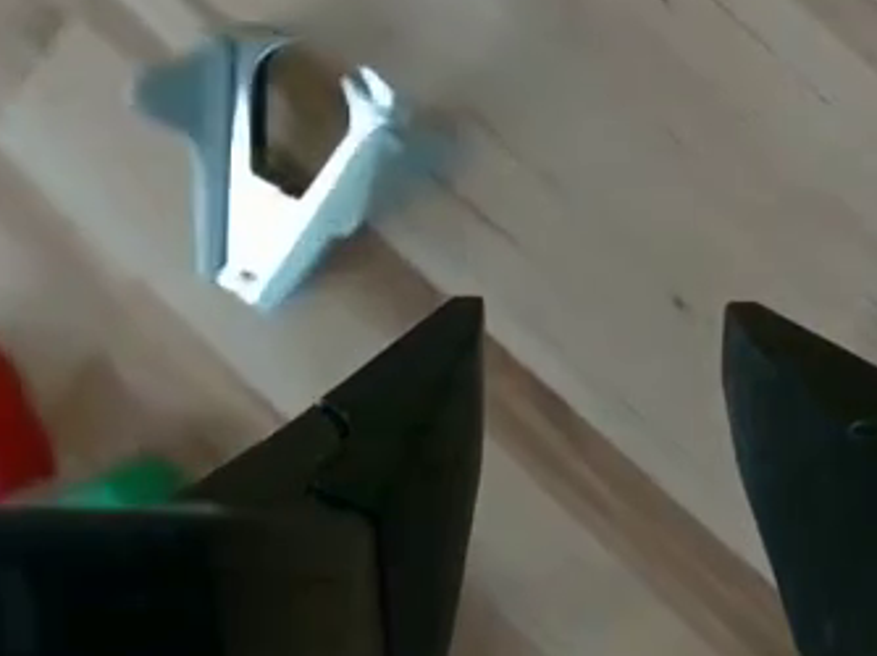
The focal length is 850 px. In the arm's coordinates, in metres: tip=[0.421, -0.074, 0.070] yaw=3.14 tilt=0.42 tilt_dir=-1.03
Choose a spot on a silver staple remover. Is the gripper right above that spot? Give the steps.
Silver staple remover: pixel (266, 219)
Spot straight below the gripper: (651, 304)
Gap right in the image ≈ -0.071 m
Gap up in the image ≈ 0.018 m
Image right, in the arm's axes = (cos(yaw), sin(yaw)) = (cos(3.14), sin(3.14)) = (-1.000, 0.002)
Image up, in the arm's axes = (-sin(yaw), cos(yaw)) = (-0.002, -1.000)
Move = gap right * image right + gap up * image up = -0.071 * (-1.000, 0.002) + 0.018 * (-0.002, -1.000) = (0.071, -0.018) m
Target = tip + move = (0.421, -0.074) + (0.071, -0.018) = (0.492, -0.092) m
Length of the move = sqrt(0.071^2 + (-0.018)^2) = 0.073 m
Lined up (within 0.02 m)? 0.073 >= 0.02, so no
